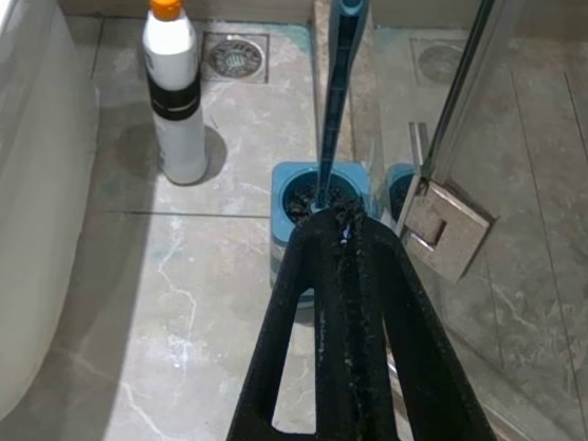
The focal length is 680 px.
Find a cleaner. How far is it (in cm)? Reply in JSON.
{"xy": [173, 85], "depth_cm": 73.3}
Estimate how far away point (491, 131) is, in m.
0.42
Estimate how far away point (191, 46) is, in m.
0.72
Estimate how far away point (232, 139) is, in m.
0.94
